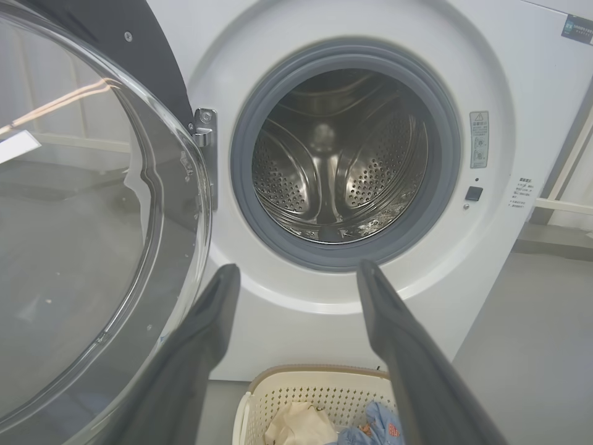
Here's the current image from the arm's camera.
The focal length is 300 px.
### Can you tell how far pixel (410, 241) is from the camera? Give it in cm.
Approx. 48.0 cm

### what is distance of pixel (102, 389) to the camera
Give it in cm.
Approx. 28.0 cm

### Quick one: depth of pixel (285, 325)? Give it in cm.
Approx. 53.1 cm

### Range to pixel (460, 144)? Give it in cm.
Approx. 41.0 cm

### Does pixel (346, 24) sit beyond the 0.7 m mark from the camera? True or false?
False

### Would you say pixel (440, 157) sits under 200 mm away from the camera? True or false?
False

